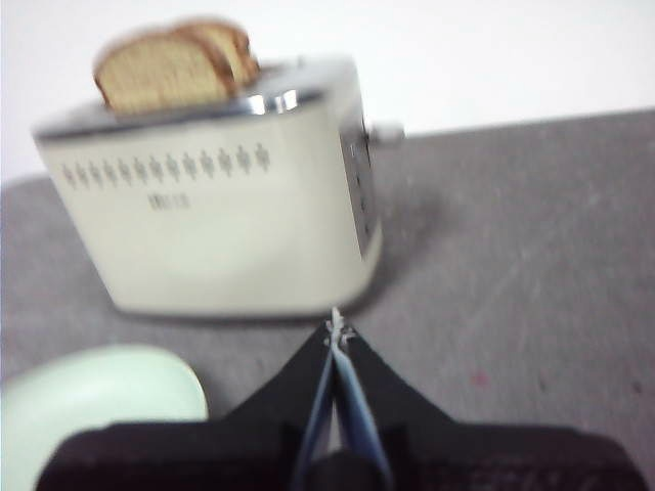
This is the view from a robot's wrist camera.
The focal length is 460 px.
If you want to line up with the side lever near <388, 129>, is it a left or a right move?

right

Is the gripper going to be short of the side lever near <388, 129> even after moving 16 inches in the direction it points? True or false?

false

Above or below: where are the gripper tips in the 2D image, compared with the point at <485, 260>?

below

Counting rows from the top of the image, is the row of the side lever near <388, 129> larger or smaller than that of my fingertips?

smaller

